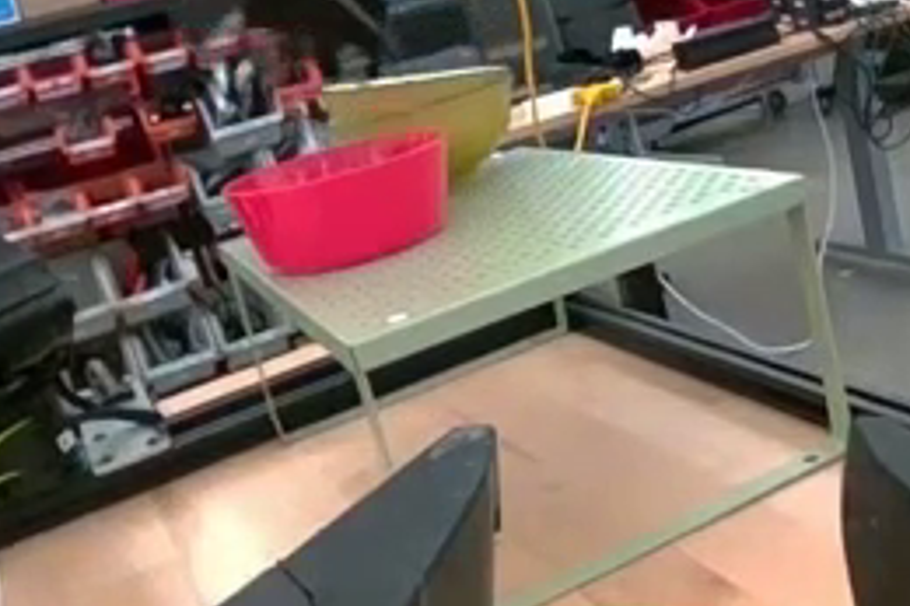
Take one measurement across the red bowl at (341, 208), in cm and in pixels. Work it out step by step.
Actual size ≈ 10.3 cm
Opposite edges: (248, 234), (446, 175)
Size in the image = sqrt((446 - 248)^2 + (234 - 175)^2) = 207 px
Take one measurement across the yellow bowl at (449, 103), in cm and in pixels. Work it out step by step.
Actual size ≈ 10.2 cm
Opposite edges: (333, 136), (504, 118)
Size in the image = sqrt((504 - 333)^2 + (136 - 118)^2) = 172 px
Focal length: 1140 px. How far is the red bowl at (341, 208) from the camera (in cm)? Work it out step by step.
Distance = focal length * actual size / size in the image = 1140 * 10.3 / 207 = 56.7 cm
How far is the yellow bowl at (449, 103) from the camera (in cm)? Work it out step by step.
Distance = focal length * actual size / size in the image = 1140 * 10.2 / 172 = 67.6 cm
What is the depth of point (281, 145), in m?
2.264
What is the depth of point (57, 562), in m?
0.641
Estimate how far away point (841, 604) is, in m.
0.426
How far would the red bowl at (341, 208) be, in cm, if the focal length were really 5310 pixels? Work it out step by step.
Distance = focal length * actual size / size in the image = 5310 * 10.3 / 207 = 264.2 cm
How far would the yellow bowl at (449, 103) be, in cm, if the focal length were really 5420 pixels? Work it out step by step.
Distance = focal length * actual size / size in the image = 5420 * 10.2 / 172 = 321.4 cm
